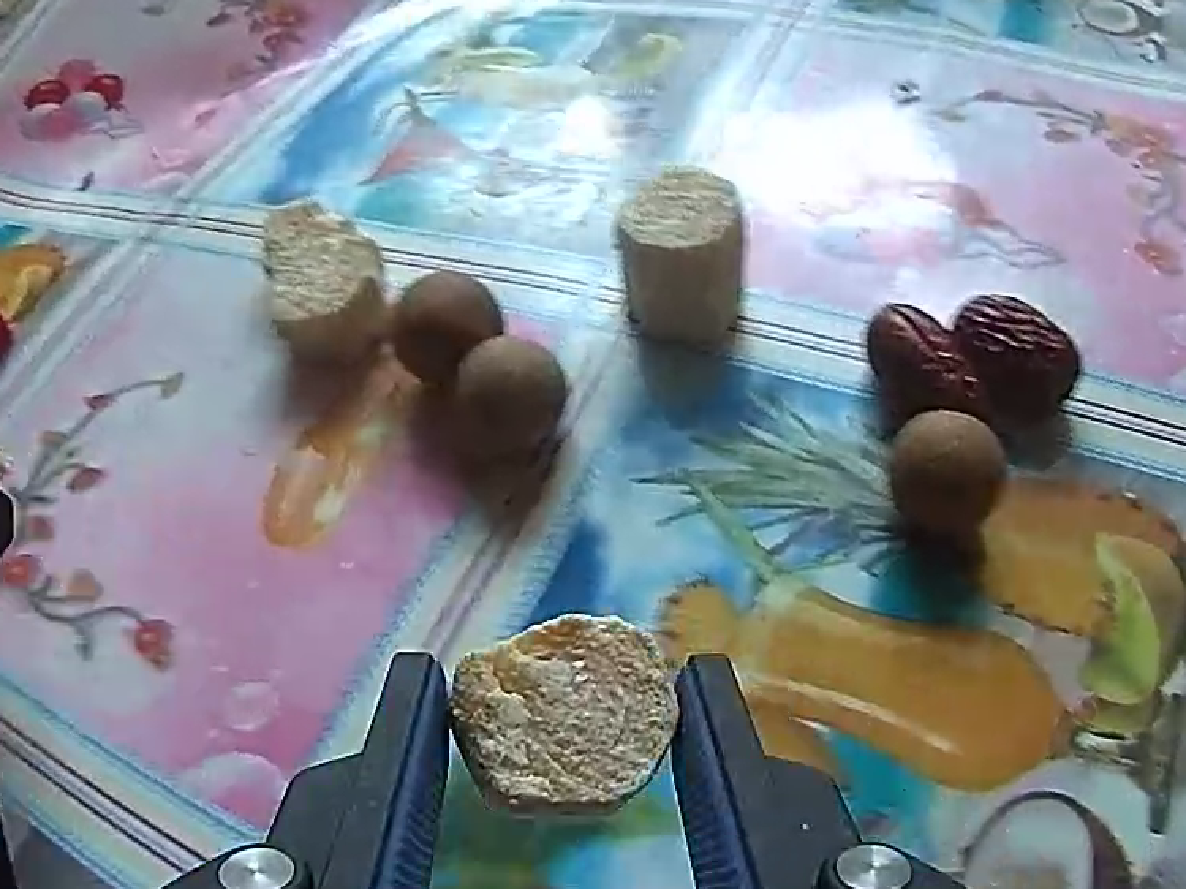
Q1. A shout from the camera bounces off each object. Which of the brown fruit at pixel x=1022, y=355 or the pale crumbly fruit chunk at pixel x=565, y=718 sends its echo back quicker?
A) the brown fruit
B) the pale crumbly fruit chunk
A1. B

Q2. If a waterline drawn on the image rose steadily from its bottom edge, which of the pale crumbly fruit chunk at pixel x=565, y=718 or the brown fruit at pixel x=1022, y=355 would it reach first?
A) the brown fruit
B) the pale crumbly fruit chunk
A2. B

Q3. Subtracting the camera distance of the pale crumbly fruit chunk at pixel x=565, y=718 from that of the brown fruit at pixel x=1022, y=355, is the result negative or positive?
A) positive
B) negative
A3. A

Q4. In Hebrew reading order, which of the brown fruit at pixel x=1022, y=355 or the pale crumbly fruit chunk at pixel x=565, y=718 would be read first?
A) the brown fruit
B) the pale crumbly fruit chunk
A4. A

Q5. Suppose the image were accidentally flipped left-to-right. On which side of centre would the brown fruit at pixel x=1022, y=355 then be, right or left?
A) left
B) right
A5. A

